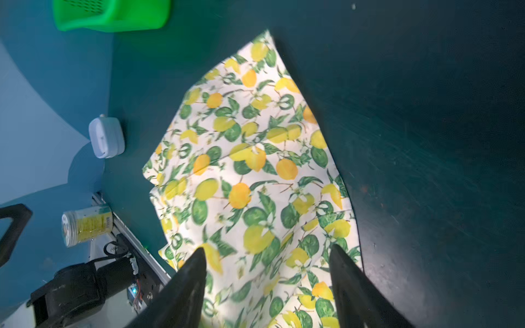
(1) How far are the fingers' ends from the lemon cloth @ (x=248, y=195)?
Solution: 3.3 inches.
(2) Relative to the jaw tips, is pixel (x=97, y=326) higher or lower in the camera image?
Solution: Lower.
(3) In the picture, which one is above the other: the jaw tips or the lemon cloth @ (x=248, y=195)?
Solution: The lemon cloth @ (x=248, y=195).
